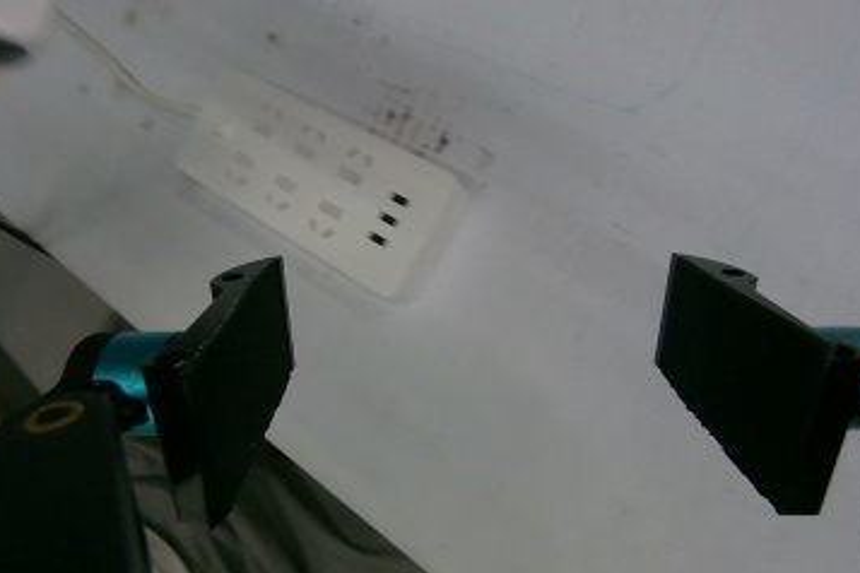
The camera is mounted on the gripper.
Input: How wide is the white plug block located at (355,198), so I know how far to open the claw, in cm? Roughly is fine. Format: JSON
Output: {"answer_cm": 9}
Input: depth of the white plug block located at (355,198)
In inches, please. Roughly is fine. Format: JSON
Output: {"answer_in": 13}
